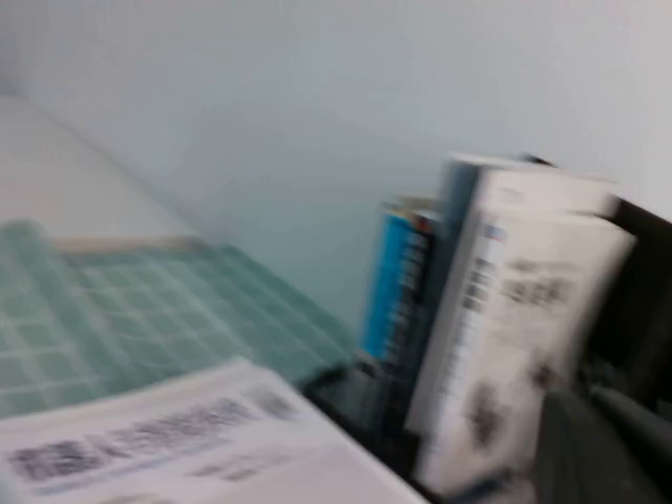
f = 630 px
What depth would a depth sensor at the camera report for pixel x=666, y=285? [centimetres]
43.9
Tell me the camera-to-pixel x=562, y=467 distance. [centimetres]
9.9
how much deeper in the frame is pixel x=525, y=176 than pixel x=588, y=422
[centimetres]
28.0
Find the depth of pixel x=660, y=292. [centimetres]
44.3
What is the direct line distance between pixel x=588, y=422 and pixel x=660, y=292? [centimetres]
39.4
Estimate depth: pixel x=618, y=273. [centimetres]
46.0
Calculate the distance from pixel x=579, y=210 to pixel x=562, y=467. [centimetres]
35.3
